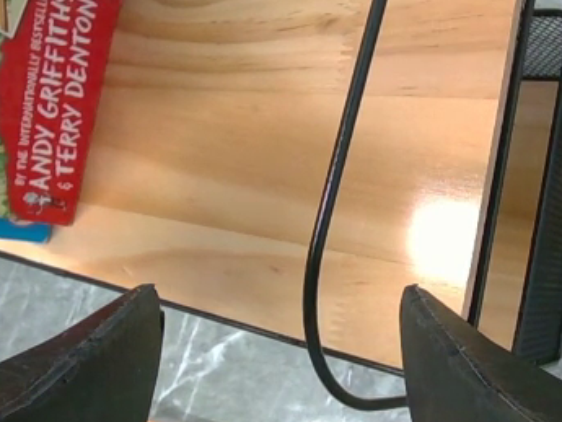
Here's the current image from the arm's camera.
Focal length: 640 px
Question: What is the remaining forward travel for the fingers to reach the wooden board at (232, 64)? Tell me briefly.
Answer: 15.1 cm ahead.

Question: How far apart sideways are the gripper tips and the wooden board at (232, 64), and in what direction? Tell me briefly.
Answer: Roughly 2.6 cm left.

